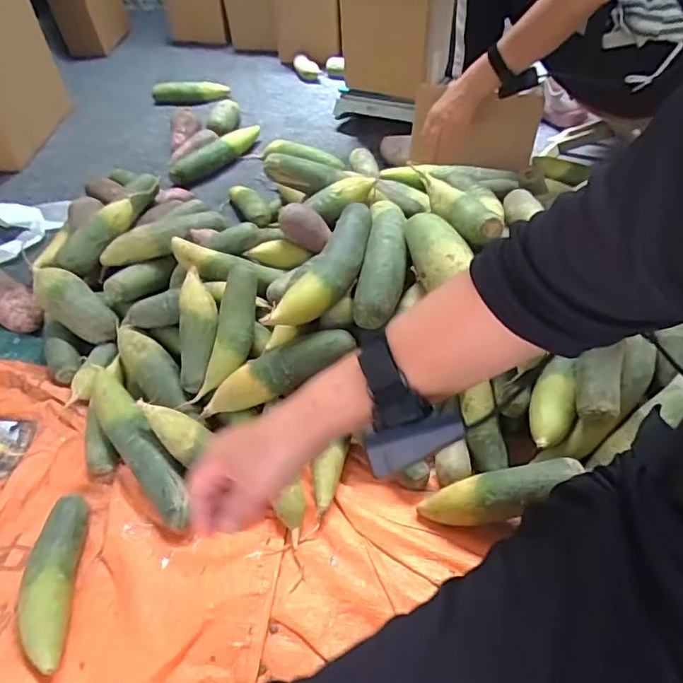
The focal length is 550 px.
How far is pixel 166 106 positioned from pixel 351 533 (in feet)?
4.783

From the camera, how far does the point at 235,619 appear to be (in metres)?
0.655

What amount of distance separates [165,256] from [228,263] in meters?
0.226

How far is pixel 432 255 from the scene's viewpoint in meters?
0.779

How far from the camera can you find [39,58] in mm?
1448

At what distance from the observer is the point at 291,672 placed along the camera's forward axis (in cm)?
62.5

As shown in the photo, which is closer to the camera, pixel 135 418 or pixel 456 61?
pixel 135 418

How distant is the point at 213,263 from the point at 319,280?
213 mm

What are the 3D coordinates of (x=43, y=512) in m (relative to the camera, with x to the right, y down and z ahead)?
(-0.420, 0.242, 0.772)

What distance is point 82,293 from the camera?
0.948 metres

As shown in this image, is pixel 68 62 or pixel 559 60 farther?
pixel 68 62

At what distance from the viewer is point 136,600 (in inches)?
26.48

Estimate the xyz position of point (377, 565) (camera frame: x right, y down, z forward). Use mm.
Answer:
(45, 283, 691)

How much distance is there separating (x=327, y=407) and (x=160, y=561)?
1.503 ft

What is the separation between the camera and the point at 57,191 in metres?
1.358

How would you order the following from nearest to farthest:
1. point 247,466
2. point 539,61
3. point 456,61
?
point 247,466 → point 539,61 → point 456,61

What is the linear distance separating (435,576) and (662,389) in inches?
14.87

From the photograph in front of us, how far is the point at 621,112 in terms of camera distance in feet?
3.387

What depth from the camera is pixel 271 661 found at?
631 millimetres

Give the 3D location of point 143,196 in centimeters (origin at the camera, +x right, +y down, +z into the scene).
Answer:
(-38.7, -28.3, 107.4)

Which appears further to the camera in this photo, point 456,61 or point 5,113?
point 5,113

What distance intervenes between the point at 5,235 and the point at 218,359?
0.791m

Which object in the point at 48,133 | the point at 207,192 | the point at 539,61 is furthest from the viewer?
the point at 48,133
